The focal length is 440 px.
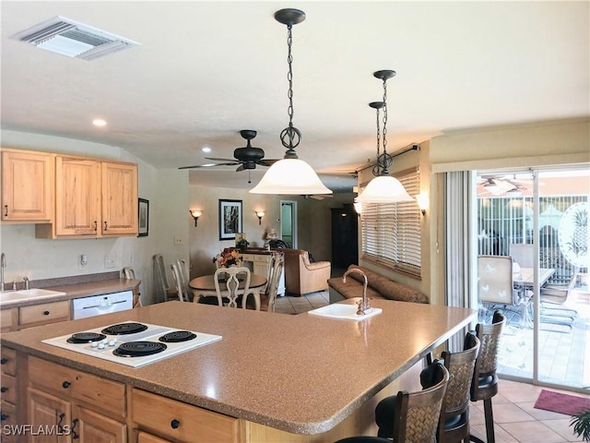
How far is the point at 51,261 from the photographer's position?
4434 millimetres

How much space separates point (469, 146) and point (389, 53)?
2359 mm

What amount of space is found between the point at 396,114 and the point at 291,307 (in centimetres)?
490

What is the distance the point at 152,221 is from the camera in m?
6.57

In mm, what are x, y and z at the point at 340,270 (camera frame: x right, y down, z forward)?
(1336, 1444, 12867)

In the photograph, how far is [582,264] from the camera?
13.3ft

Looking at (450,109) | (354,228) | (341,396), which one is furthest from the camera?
(354,228)

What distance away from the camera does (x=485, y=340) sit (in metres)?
2.52

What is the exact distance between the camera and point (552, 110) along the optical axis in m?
3.46

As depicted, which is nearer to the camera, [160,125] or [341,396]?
[341,396]

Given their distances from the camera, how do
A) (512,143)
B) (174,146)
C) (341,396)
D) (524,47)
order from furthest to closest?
(174,146)
(512,143)
(524,47)
(341,396)

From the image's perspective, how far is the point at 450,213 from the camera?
14.6ft

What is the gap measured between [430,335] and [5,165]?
145 inches

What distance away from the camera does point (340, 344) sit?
2.17 meters

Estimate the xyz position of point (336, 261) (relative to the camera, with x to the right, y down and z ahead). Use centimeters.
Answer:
(128, 123, 1344)

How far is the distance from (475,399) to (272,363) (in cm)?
132

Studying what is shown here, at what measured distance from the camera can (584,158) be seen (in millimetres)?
3766

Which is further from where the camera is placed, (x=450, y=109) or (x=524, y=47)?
(x=450, y=109)

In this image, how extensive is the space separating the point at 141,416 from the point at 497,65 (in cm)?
250

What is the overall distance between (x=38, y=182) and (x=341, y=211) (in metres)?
10.1

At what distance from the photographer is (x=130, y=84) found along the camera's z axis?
2.77 metres

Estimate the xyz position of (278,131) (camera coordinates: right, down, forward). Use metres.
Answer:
(-0.16, -0.88, 4.29)

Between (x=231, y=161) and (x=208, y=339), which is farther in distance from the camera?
(x=231, y=161)
